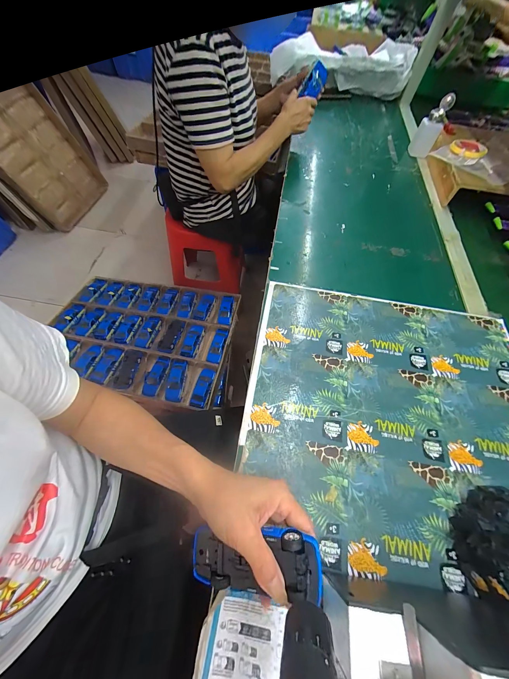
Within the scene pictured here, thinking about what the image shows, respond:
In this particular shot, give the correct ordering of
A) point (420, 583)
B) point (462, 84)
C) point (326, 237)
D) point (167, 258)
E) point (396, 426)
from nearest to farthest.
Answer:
1. point (420, 583)
2. point (396, 426)
3. point (326, 237)
4. point (462, 84)
5. point (167, 258)

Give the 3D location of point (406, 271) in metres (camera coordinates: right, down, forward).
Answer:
(0.340, -0.152, 0.537)

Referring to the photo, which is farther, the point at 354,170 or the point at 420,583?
the point at 354,170

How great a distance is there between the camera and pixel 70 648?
1.099 ft

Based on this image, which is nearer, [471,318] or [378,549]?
[378,549]

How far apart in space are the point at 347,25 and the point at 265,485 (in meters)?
2.077

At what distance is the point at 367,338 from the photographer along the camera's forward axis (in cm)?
43.0

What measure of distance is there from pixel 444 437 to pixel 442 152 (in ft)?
2.423

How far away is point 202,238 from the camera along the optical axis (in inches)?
37.63

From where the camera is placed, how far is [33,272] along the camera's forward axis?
1.562 metres

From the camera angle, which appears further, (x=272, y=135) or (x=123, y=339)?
(x=123, y=339)

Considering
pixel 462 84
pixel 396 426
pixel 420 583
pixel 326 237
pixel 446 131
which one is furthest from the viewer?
pixel 462 84

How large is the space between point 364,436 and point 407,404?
0.300ft

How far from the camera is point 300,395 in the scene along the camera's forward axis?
14.86 inches

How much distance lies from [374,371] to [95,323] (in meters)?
0.937

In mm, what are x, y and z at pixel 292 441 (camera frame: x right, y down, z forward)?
(55, 147, 345)

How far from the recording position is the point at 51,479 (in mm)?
318

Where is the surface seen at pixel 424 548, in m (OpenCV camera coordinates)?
(0.208, 0.255, 0.293)

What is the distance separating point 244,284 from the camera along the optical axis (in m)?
1.499

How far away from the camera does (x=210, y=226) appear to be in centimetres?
88.0

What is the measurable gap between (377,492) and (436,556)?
0.086 meters

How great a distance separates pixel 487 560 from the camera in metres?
0.260

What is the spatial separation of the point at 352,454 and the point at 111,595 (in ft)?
1.449
